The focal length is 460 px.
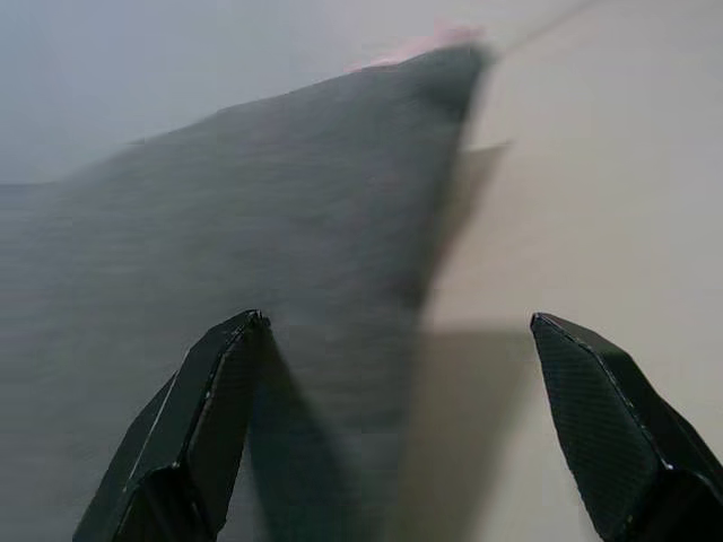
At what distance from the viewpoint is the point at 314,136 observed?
0.15 meters

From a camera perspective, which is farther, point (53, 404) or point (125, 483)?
point (53, 404)

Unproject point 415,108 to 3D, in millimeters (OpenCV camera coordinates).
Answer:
(19, -57, 168)

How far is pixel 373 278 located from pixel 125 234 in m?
0.08

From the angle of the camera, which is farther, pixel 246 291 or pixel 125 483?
pixel 246 291

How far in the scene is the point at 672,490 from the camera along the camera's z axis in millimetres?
66

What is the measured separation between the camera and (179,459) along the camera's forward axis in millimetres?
66

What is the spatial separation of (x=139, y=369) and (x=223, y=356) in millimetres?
35

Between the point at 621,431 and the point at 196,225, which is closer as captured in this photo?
the point at 621,431

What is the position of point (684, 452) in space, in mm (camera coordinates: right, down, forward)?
(47, 28, 67)

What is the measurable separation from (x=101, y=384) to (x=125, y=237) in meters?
0.05

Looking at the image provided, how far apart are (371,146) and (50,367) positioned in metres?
0.11

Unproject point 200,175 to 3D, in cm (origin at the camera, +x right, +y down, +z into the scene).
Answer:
(-5.2, -2.8, 14.6)

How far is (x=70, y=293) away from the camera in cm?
12.3

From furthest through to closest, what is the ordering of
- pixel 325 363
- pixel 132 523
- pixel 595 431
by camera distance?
pixel 325 363
pixel 595 431
pixel 132 523

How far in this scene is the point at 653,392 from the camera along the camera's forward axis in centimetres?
7.8

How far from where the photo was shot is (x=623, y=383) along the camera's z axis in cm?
7.9

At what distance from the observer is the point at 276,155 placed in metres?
0.15

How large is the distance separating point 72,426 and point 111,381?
0.01m

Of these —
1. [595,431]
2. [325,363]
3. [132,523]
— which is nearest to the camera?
[132,523]

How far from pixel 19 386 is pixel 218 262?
0.179 feet

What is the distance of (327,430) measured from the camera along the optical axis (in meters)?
0.10

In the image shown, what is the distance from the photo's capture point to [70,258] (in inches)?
5.24
